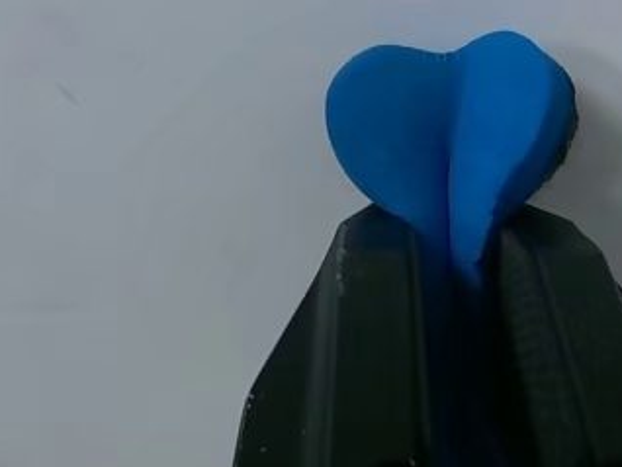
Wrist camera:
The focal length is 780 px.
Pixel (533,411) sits 70 mm from the camera.
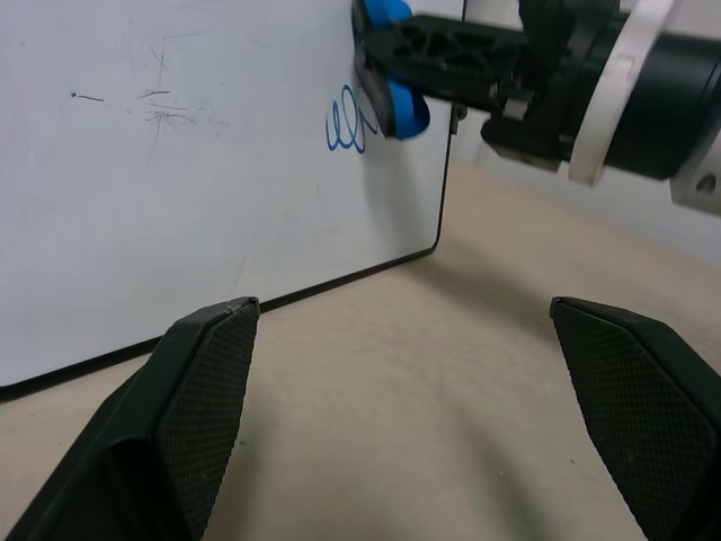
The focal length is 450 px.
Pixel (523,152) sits 166 mm from the camera.
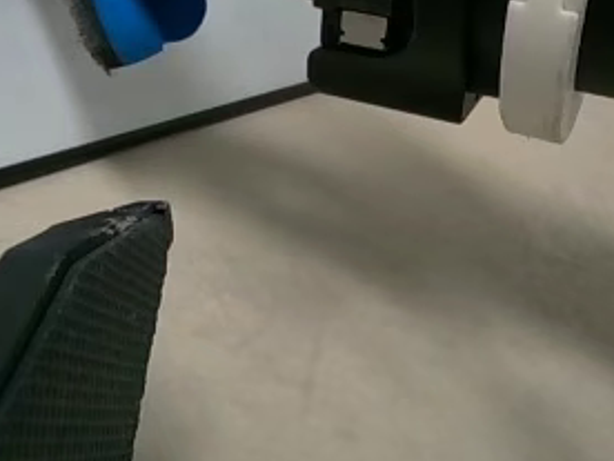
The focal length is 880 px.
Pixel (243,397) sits 177 mm from the camera.
